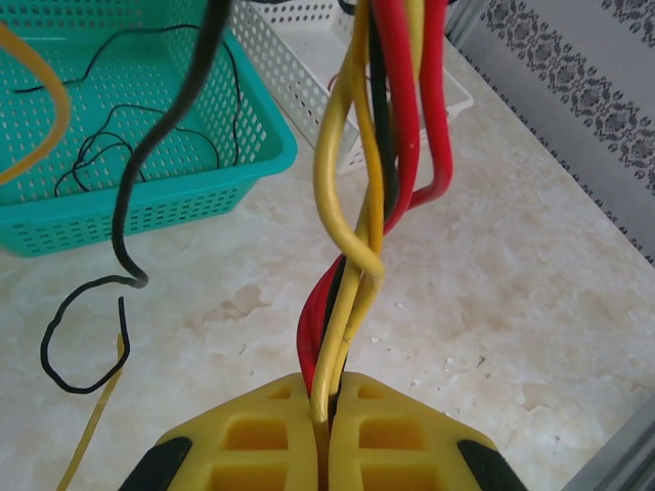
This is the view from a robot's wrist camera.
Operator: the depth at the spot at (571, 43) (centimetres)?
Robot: 67.2
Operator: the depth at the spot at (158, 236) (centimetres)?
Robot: 37.4
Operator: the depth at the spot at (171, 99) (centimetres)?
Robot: 46.6
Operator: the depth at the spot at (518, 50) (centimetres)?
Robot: 74.8
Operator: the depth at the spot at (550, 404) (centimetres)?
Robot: 41.0
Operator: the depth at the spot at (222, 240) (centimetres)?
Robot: 39.2
